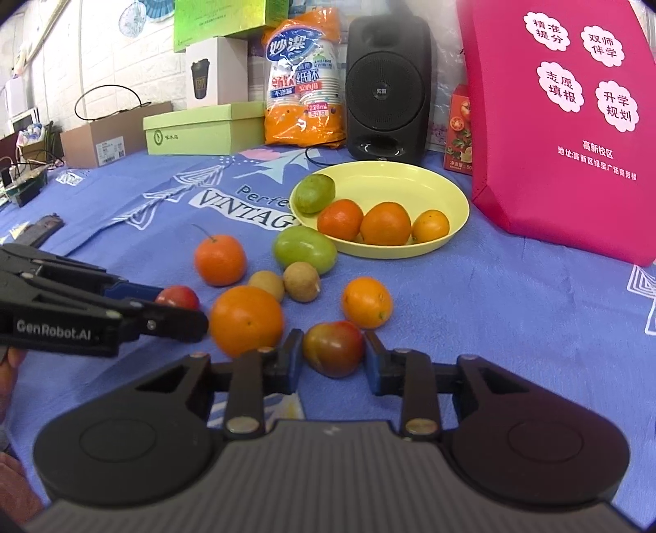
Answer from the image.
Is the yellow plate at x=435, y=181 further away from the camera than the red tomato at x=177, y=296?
yep

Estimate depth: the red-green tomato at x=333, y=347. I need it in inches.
4.9

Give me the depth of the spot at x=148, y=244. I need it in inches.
10.5

